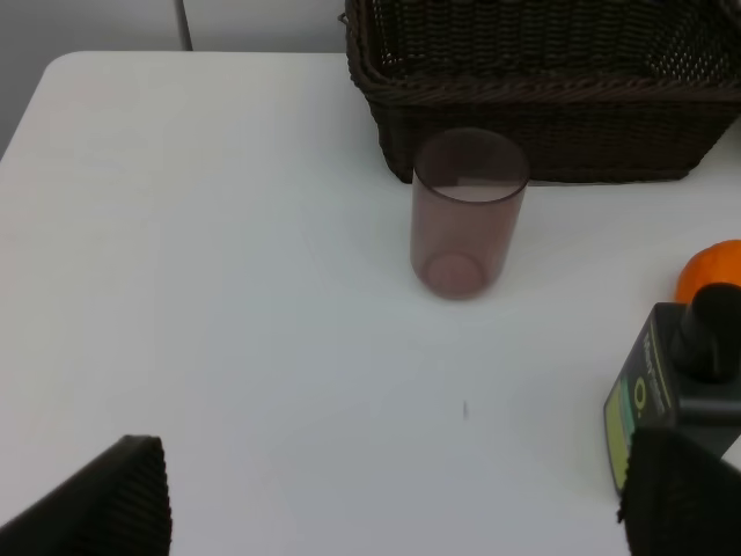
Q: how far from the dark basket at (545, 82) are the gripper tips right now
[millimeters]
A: around 388 millimeters
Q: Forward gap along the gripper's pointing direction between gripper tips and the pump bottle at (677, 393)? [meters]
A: around 0.159 meters
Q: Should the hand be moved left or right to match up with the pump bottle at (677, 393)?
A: right
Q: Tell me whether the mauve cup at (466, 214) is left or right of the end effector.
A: right
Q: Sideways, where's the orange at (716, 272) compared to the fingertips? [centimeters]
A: right: 20.4 centimeters
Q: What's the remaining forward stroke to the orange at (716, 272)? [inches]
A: around 11.6 inches
